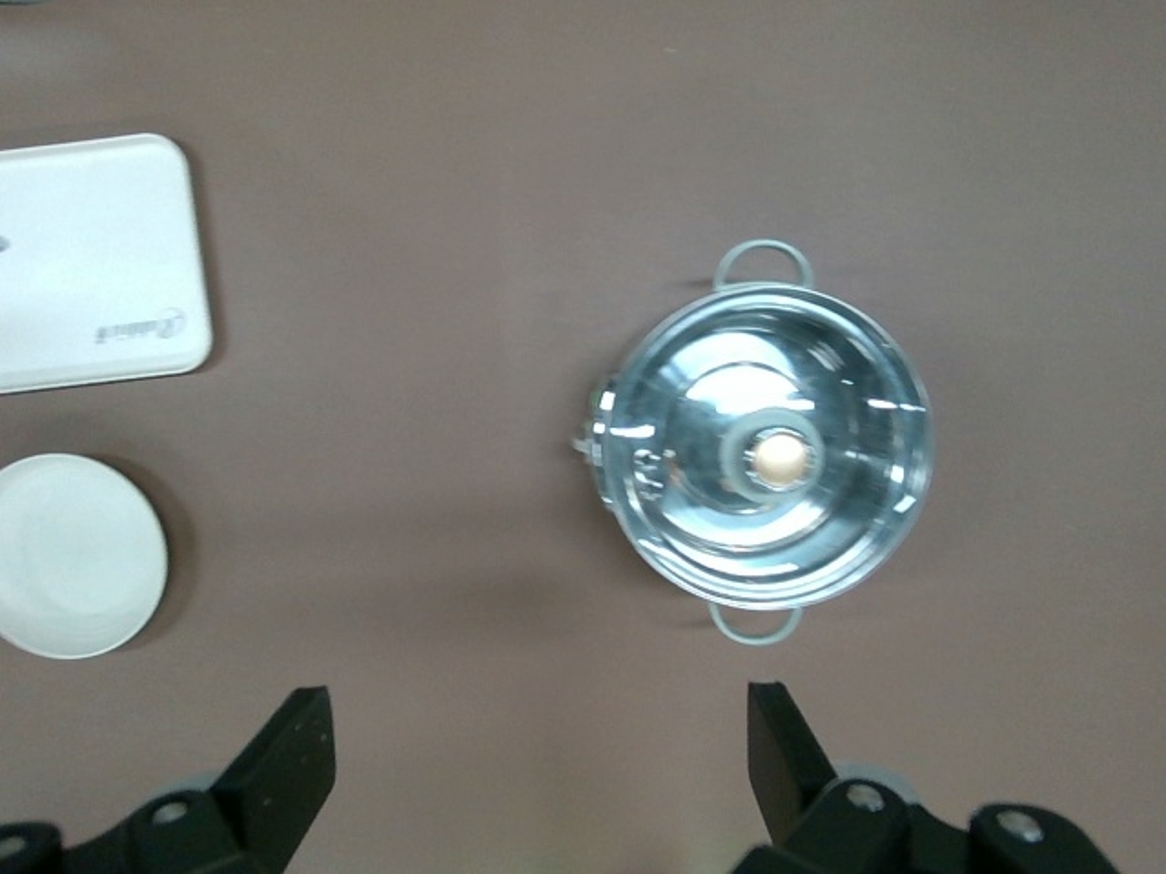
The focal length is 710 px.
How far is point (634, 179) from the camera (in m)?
0.631
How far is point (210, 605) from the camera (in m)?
0.692
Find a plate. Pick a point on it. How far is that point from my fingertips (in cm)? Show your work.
Where the fingertips would meet: at (541, 696), depth ≈ 16.4 cm
Plate: at (82, 541), depth ≈ 68.7 cm
Ahead = object depth − fingertip depth = 68.7 − 16.4 = 52.3 cm
Right of the fingertips ≈ -48.6 cm
Down from the fingertips ≈ 4.1 cm
Distance = √(ahead² + right² + down²) = √(52.3² + (-48.6)² + 4.1²) = 71.5 cm
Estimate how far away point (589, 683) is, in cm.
68.1
